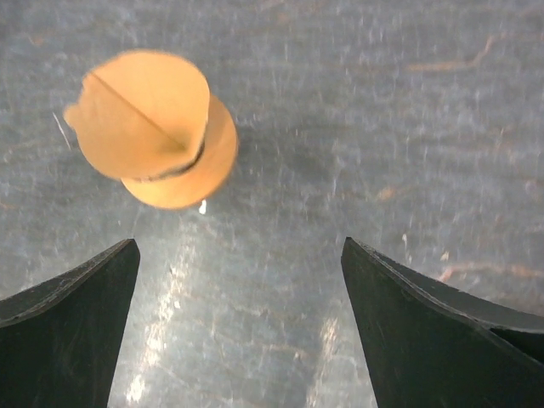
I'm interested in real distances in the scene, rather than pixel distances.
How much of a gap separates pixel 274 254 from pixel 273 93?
215mm

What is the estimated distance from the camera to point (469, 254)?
0.433m

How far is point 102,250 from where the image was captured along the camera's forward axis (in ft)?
1.568

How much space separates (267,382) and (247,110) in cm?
34.2

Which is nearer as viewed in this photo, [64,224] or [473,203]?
[473,203]

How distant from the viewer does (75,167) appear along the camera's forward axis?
0.504 m

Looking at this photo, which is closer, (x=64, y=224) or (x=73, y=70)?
(x=64, y=224)

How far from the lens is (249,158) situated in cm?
48.0

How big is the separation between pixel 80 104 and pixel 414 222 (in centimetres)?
37.3

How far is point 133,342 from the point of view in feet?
1.479

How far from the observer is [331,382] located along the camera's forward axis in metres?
0.421

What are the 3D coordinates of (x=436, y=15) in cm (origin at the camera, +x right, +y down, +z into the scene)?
(21.3, -24.5, 49.1)

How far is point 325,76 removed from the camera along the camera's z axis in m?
0.491

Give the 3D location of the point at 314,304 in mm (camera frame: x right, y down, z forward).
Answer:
(50, 119, 439)

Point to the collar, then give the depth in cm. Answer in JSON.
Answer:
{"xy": [212, 166], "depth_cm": 32.9}

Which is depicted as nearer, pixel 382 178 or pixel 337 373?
pixel 337 373

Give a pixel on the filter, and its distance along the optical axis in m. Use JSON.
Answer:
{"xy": [144, 111], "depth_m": 0.295}

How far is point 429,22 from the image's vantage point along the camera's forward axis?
0.490m

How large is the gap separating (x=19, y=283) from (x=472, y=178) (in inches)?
23.77
